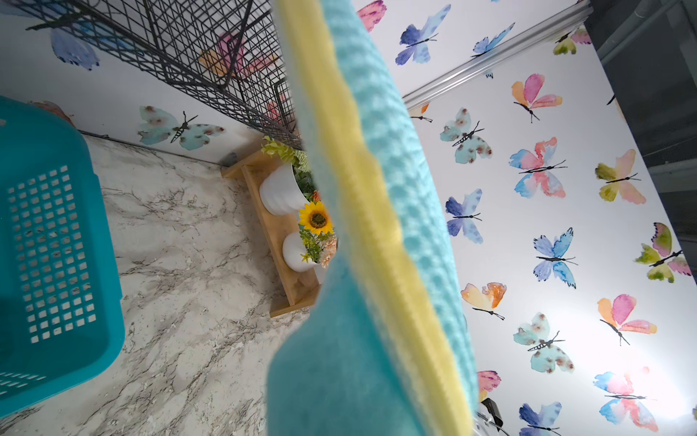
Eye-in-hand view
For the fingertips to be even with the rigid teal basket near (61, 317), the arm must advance 0.126 m.
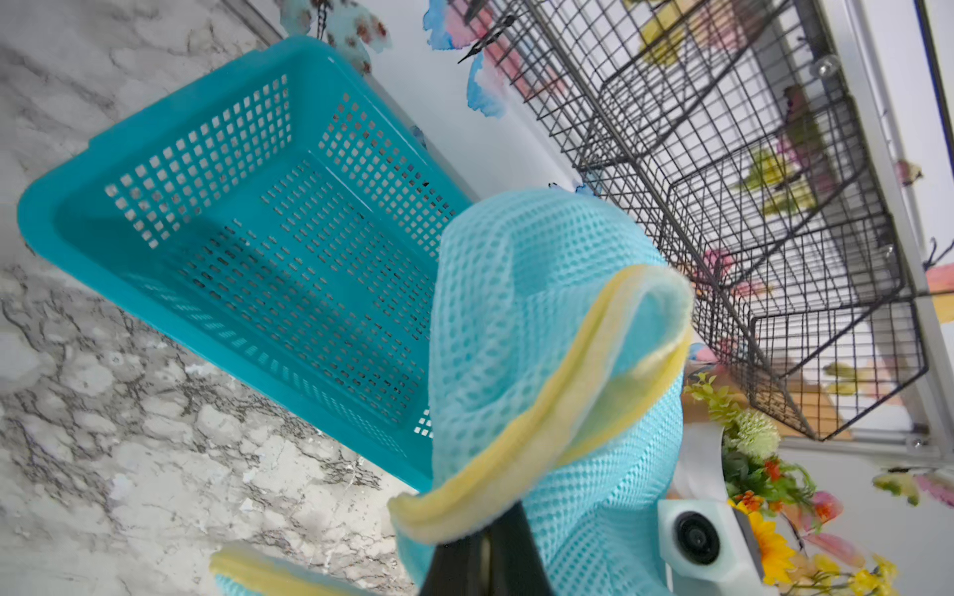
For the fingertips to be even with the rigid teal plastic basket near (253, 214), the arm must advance 0.281 m.
